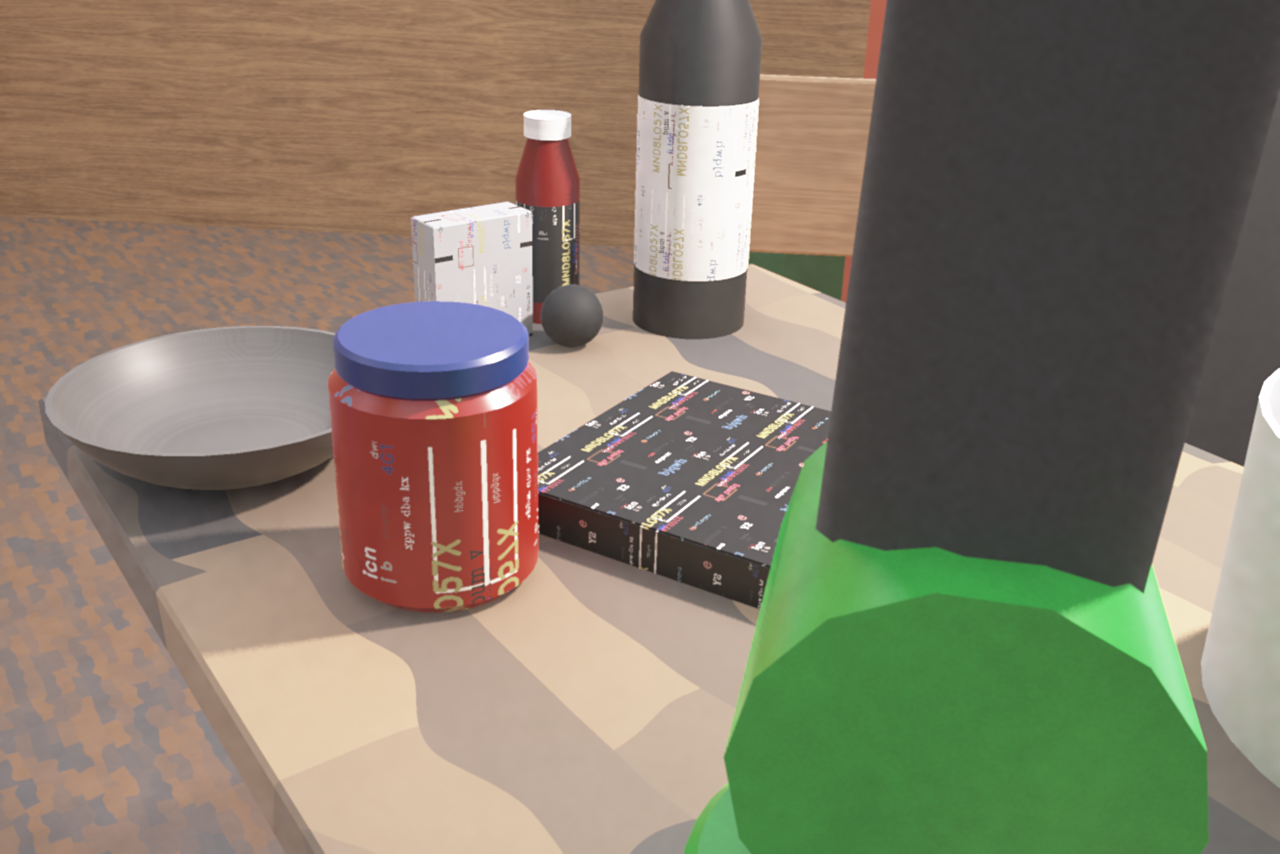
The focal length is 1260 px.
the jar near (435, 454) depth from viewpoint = 19 in
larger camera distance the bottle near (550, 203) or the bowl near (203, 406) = The bottle
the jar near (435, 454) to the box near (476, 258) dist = 12 in
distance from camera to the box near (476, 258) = 30 in
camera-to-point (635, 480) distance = 23 in
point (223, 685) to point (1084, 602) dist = 13 in
